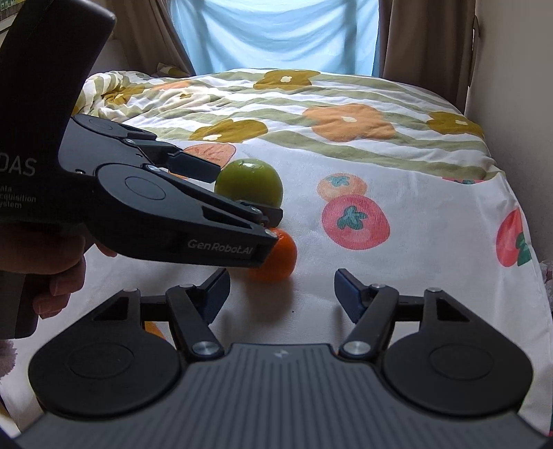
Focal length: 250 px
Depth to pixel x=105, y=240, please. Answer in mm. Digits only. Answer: 75
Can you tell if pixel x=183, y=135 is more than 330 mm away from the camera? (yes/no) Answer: Yes.
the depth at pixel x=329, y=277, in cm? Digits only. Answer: 17.4
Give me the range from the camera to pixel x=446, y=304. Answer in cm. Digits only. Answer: 7.3
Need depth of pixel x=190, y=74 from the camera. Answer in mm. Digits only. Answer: 1497
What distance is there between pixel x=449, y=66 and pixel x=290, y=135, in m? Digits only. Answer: 1.026
